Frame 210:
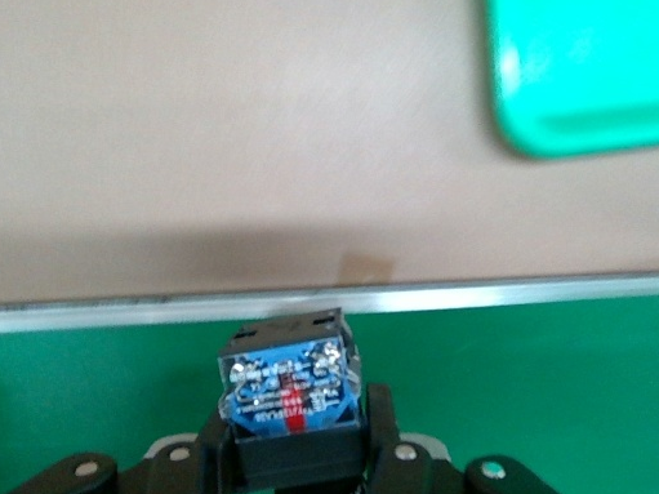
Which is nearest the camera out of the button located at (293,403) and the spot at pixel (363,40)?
the button located at (293,403)
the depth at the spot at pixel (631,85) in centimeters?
25.7 centimeters
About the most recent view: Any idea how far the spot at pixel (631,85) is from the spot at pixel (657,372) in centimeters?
14.9 centimeters
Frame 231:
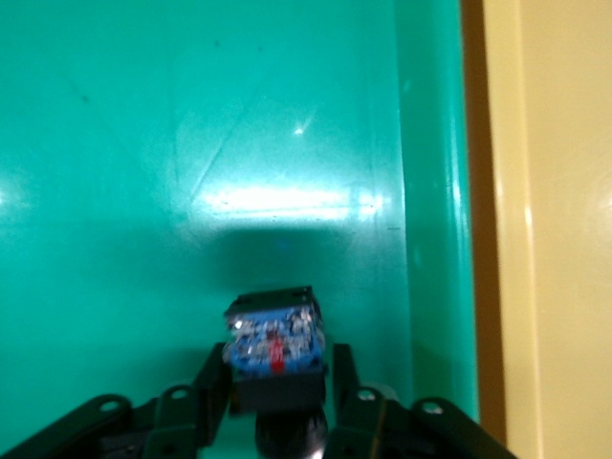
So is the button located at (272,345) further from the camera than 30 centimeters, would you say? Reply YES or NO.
NO
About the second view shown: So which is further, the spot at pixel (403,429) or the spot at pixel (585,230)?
the spot at pixel (585,230)
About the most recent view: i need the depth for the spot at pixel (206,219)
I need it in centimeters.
17.3 centimeters
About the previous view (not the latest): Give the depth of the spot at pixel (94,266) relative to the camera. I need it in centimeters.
27.3 centimeters
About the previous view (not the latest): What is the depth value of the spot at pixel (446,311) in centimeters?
20.5 centimeters
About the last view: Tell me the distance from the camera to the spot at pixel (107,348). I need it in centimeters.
17.2 centimeters
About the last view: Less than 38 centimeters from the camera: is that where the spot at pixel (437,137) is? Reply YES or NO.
YES
